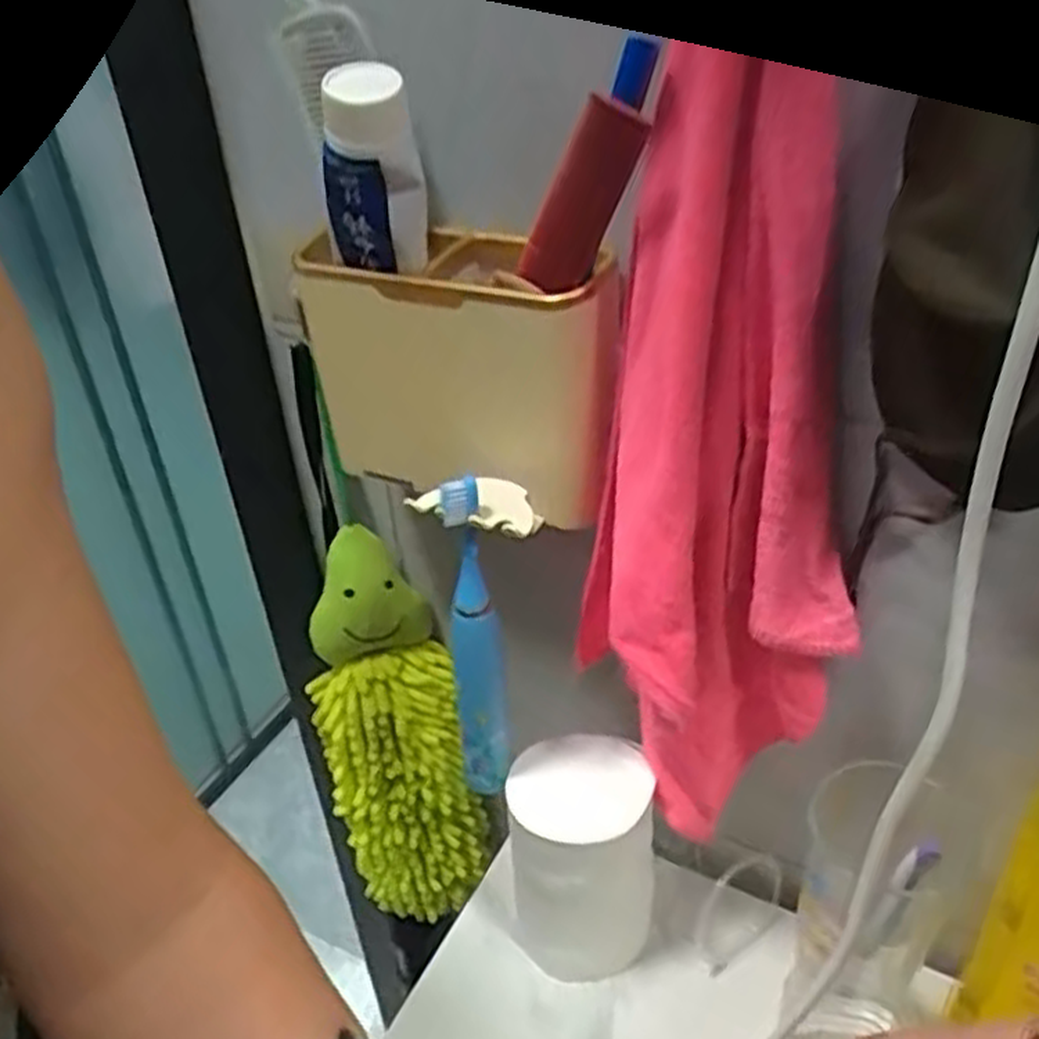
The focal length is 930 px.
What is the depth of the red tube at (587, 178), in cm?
33.0
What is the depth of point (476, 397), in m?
0.41
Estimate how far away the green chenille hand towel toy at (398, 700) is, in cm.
63.8
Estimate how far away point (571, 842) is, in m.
0.48
